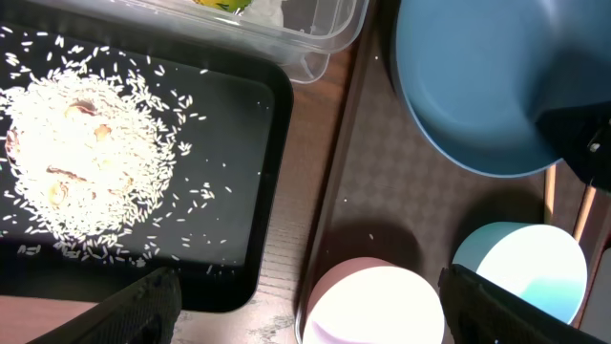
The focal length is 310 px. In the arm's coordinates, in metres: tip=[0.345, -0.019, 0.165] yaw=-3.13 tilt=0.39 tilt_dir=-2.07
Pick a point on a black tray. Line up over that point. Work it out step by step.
Black tray: at (242, 92)
Where the gripper would land: (266, 189)
Gap right in the picture ≈ -0.019 m
Gap up in the picture ≈ 0.079 m
Picture right, in the arm's axes = (cos(yaw), sin(yaw)) = (cos(-3.13), sin(-3.13)) = (-1.000, -0.012)
Picture up, in the arm's axes = (-sin(yaw), cos(yaw)) = (0.012, -1.000)
Move = gap right × picture right + gap up × picture up = -0.019 × (-1.000, -0.012) + 0.079 × (0.012, -1.000) = (0.020, -0.079) m
Target = tip + move = (0.345, -0.019) + (0.020, -0.079) = (0.365, -0.098) m
Distance to move = √(0.020² + (-0.079)²) = 0.081 m
Lined up before the move (within 0.02 m)? 0.081 ≥ 0.02, so no
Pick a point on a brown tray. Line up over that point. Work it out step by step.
Brown tray: at (404, 197)
Where the gripper would land: (266, 189)
Gap right in the picture ≈ 0.126 m
Gap up in the picture ≈ -0.010 m
Picture right, in the arm's axes = (cos(yaw), sin(yaw)) = (cos(-3.13), sin(-3.13)) = (-1.000, -0.012)
Picture up, in the arm's axes = (-sin(yaw), cos(yaw)) = (0.012, -1.000)
Move = gap right × picture right + gap up × picture up = 0.126 × (-1.000, -0.012) + (-0.010) × (0.012, -1.000) = (-0.126, 0.008) m
Target = tip + move = (0.345, -0.019) + (-0.126, 0.008) = (0.219, -0.011) m
Distance to move = √((-0.126)² + 0.008²) = 0.126 m
Lined up before the move (within 0.02 m)? 0.126 ≥ 0.02, so no
